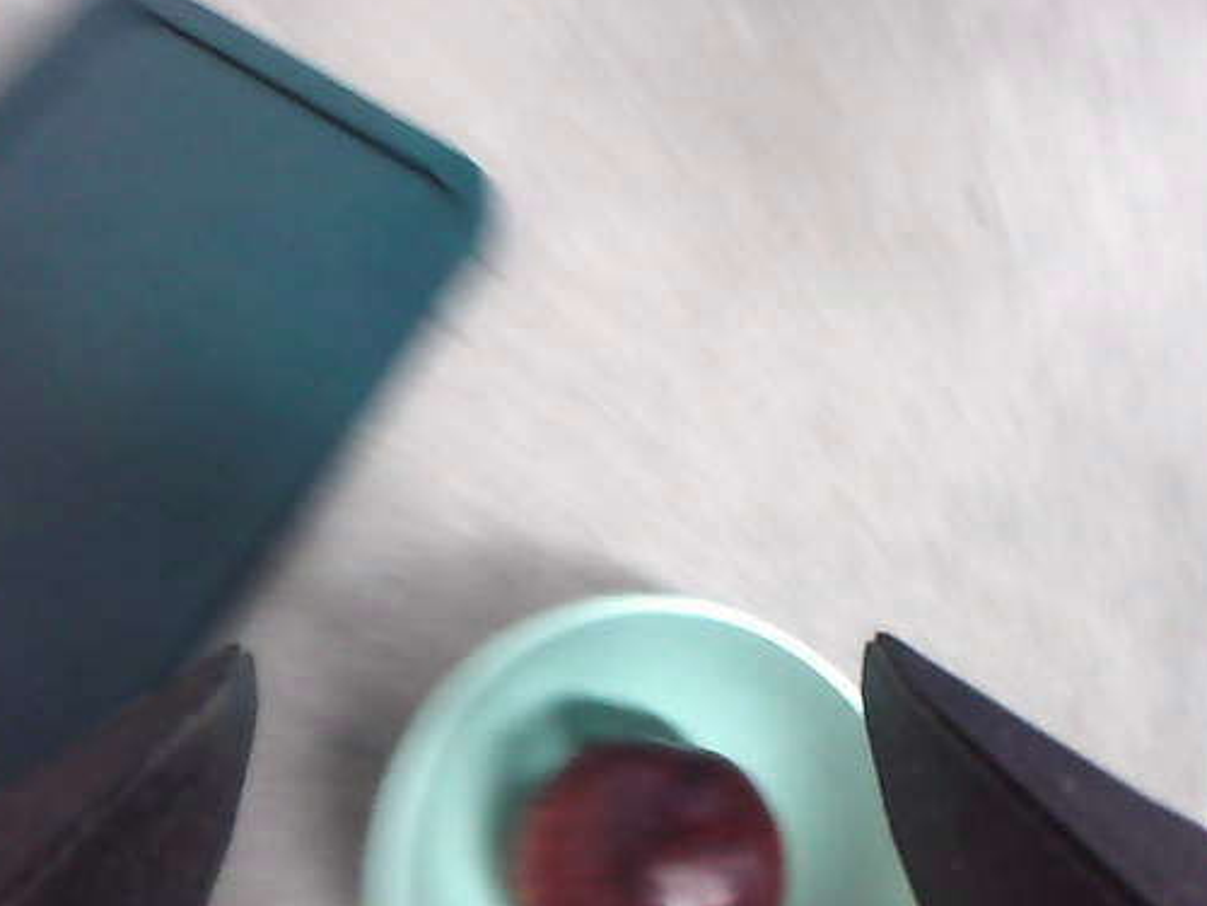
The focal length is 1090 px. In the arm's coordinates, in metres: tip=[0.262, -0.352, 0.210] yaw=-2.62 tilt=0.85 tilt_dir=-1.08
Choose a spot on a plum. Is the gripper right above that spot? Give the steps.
Plum: at (648, 868)
Going straight down, the gripper lands at: (552, 830)
Offset right in the image ≈ 0.020 m
Offset up in the image ≈ -0.009 m
Image right, in the arm's axes = (cos(yaw), sin(yaw)) = (cos(-2.62), sin(-2.62)) = (-0.867, -0.498)
Image up, in the arm's axes = (-sin(yaw), cos(yaw)) = (0.498, -0.867)
Move = offset right * image right + offset up * image up = 0.020 * (-0.867, -0.498) + (-0.009) * (0.498, -0.867) = (-0.022, -0.002) m
New position = tip + move = (0.262, -0.352) + (-0.022, -0.002) = (0.240, -0.354) m
Length of the move = sqrt((-0.022)^2 + (-0.002)^2) = 0.022 m
Lined up (within 0.02 m)? 0.022 >= 0.02, so no
